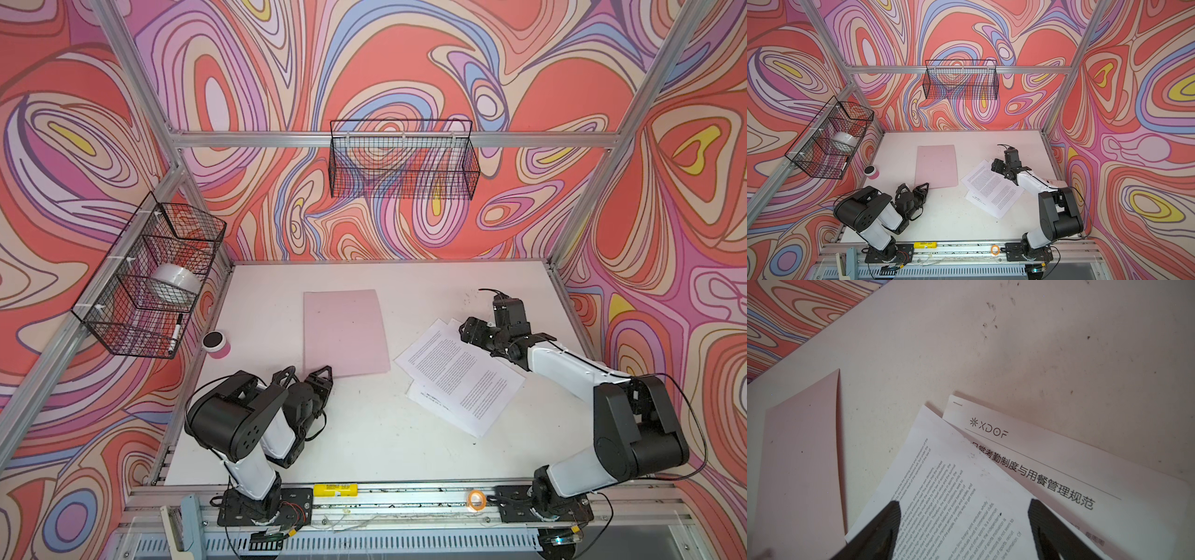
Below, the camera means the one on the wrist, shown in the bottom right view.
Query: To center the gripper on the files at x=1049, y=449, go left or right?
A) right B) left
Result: A
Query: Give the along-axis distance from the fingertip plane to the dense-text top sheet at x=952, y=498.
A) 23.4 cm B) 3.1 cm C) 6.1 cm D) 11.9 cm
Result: C
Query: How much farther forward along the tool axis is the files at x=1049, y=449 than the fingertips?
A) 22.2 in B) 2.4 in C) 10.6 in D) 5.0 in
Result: B
